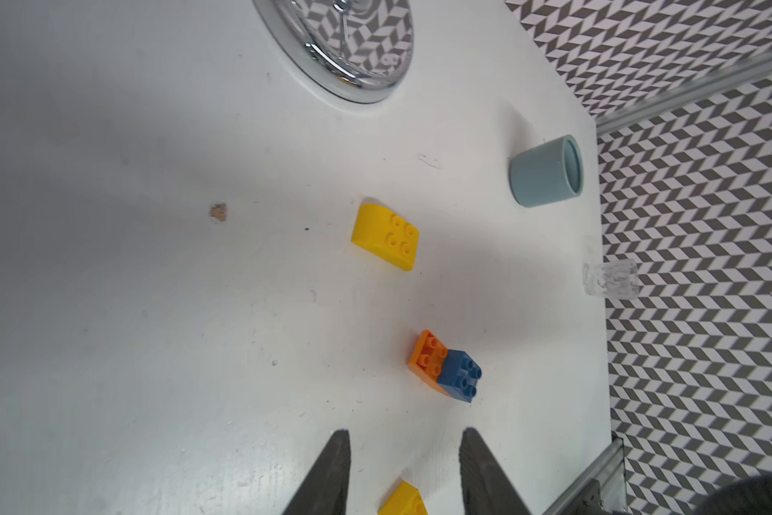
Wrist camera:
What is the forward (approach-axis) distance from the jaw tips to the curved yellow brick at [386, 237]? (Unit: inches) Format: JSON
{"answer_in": 6.7}
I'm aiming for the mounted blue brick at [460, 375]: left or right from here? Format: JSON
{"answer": "right"}
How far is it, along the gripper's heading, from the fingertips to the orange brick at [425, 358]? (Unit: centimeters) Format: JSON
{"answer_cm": 14.3}
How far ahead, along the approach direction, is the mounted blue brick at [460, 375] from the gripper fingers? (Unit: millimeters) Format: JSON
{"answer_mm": 137}
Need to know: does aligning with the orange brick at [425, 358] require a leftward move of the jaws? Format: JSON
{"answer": false}
